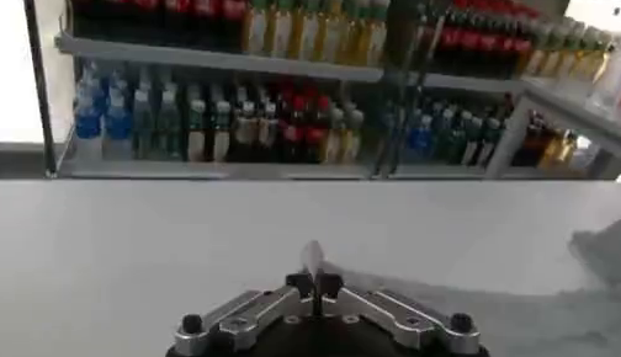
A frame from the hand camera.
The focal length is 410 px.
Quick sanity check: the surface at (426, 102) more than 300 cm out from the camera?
no

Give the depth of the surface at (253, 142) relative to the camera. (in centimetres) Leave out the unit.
123.9

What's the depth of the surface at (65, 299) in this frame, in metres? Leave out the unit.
0.265

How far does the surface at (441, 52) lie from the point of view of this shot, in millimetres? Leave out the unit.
1327

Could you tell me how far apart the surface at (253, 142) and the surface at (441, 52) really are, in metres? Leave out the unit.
0.671

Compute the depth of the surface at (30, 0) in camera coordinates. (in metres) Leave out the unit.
0.811

